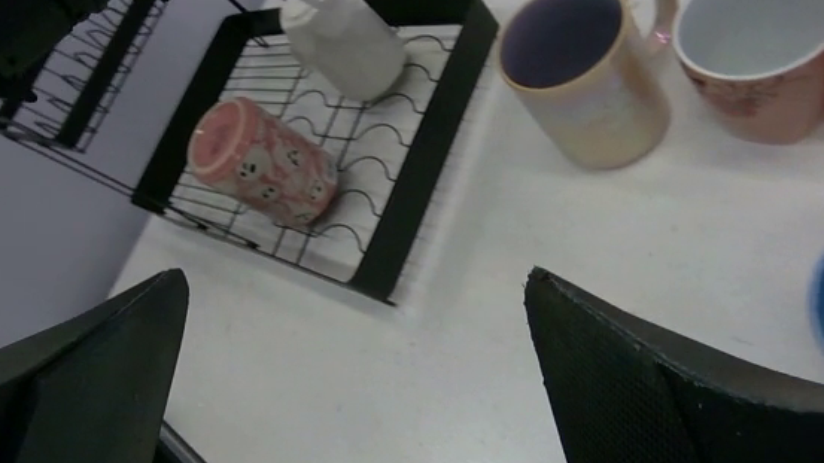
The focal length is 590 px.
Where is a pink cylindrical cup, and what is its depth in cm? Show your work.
Pixel: (265, 160)
Endpoints: (197, 126), (334, 197)
Span in pixels = √((334 − 197)² + (197 − 126)²) = 154 px
Real span ≈ 14.3 cm
Depth = focal length × real span ÷ span in pixels = 590 × 14.3 ÷ 154 = 54.8 cm
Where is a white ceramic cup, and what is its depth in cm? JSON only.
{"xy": [340, 37], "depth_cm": 53.1}
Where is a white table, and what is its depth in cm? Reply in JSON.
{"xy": [705, 216], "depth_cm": 38.3}
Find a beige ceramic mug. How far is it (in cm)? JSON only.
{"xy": [589, 82], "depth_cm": 35.1}
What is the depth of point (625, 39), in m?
0.346
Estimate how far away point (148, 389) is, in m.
0.121
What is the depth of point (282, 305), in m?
0.586
